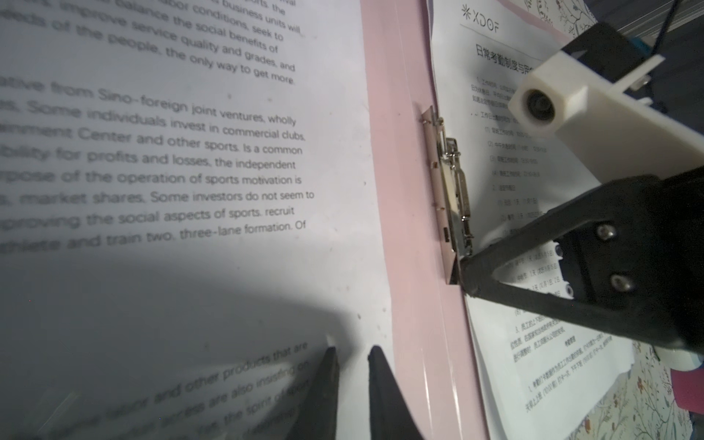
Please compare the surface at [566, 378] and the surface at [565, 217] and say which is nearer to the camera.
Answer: surface at [565, 217]
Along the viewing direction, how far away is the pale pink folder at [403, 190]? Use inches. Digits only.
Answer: 5.0
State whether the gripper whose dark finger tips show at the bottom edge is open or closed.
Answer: It looks slightly open, with a narrow gap between the finger tips.
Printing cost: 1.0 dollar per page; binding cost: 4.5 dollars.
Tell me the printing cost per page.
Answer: The printing cost is 1.0 dollar per page.
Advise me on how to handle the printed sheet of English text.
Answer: Lift it gently by an edge so that it doesn't crease or tear.
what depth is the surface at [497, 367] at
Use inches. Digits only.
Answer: 5.6
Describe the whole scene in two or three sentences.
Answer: A sheet of printed English text lies on a pale pink surface, with a metal clip near its right side and a sheet of Chinese text beyond that. A black and white robotic gripper reaches in from the right, and dark finger tips show at the bottom edge. A floral-patterned cloth is partly visible at the far right.
